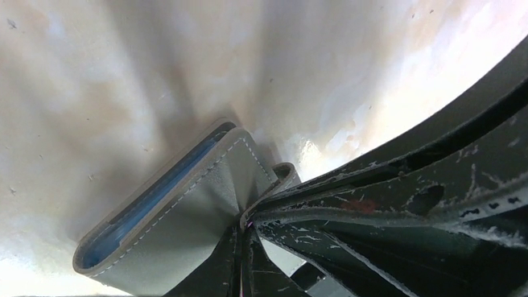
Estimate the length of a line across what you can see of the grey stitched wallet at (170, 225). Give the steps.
Physical size: about 7.2 cm
Edges: (104, 282), (256, 152)
Size in the image = sqrt((256 - 104)^2 + (282 - 152)^2) = 200 px
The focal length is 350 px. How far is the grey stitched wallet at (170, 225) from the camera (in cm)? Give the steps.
Depth = focal length * physical size / size in the image = 350 * 7.2 / 200 = 12.6 cm
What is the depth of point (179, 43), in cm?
10.3
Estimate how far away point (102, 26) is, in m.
0.089
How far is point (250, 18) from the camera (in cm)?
11.0
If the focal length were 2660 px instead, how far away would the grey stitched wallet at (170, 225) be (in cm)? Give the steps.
Depth = focal length * physical size / size in the image = 2660 * 7.2 / 200 = 95.8 cm
